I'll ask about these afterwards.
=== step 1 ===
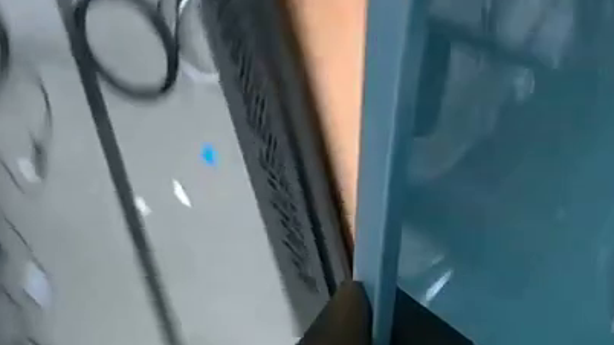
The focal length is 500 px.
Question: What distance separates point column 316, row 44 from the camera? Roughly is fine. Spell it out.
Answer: Twenty-eight centimetres.

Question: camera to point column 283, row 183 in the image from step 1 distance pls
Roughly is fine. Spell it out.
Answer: Twenty-nine centimetres.

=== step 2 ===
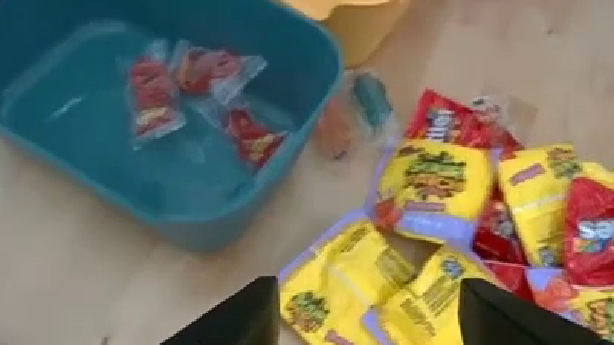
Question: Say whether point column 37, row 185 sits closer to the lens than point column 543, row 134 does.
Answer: Yes.

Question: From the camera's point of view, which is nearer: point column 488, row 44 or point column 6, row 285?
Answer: Point column 6, row 285.

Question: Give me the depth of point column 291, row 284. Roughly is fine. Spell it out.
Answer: Twenty-eight centimetres.

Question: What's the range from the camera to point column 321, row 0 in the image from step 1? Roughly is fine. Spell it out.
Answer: Twenty-eight centimetres.

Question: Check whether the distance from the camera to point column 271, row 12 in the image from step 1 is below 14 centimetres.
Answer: No.

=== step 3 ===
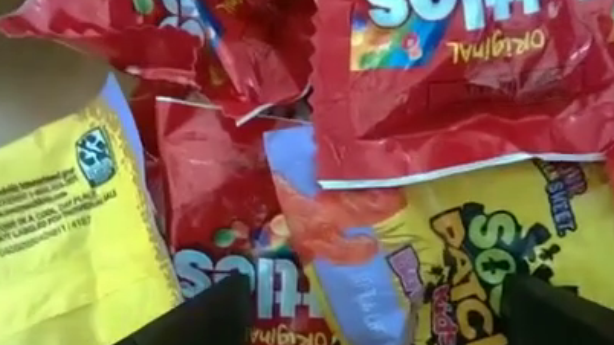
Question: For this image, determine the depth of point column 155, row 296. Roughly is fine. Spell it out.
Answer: Ten centimetres.

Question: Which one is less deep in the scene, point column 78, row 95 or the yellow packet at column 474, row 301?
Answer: The yellow packet at column 474, row 301.

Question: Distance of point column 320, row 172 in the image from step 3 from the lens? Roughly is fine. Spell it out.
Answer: Nine centimetres.

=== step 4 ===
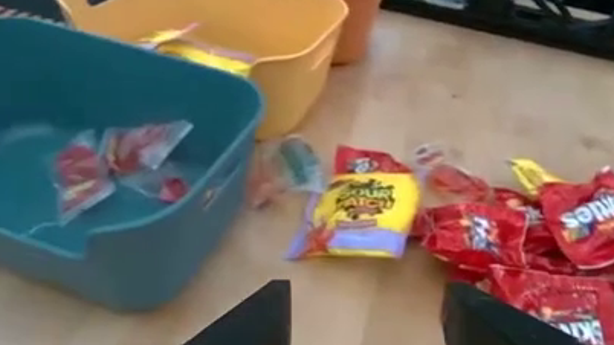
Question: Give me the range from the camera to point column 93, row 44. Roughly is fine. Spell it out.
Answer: Thirty-two centimetres.

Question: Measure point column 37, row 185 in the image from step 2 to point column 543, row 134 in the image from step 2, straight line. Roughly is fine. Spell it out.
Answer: Thirty-five centimetres.

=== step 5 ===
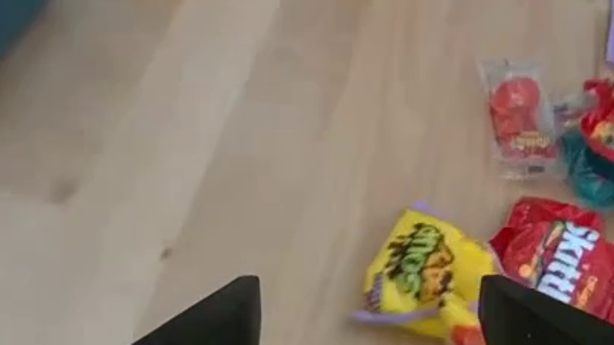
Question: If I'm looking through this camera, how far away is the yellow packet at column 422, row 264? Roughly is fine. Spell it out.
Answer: Nineteen centimetres.

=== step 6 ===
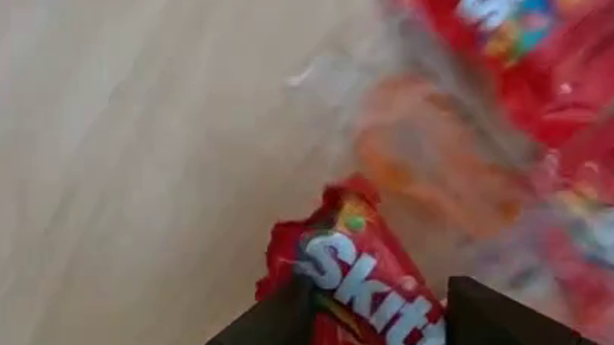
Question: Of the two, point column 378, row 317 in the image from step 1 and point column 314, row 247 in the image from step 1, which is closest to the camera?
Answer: Point column 378, row 317 in the image from step 1.

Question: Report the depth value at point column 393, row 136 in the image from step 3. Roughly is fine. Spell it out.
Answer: Nine centimetres.

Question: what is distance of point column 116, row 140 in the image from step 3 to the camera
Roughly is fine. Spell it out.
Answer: Eleven centimetres.

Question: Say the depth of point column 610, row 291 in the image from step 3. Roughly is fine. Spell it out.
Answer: Nine centimetres.

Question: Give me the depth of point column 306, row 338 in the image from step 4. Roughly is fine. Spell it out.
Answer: Twenty-six centimetres.

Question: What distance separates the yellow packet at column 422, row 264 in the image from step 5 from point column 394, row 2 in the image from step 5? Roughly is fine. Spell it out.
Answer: Seventeen centimetres.

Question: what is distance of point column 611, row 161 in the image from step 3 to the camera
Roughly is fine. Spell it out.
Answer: Nine centimetres.

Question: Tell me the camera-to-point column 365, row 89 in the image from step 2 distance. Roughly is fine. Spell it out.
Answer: Thirty-six centimetres.

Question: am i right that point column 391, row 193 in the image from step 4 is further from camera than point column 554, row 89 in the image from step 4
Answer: No.

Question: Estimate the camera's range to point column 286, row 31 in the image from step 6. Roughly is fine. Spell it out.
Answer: Twelve centimetres.

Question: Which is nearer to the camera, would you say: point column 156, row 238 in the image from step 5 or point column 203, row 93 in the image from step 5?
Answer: Point column 156, row 238 in the image from step 5.

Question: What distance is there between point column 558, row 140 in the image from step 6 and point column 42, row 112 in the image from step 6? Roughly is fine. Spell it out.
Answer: Twelve centimetres.

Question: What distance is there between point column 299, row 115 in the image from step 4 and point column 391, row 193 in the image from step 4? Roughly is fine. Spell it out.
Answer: Eleven centimetres.

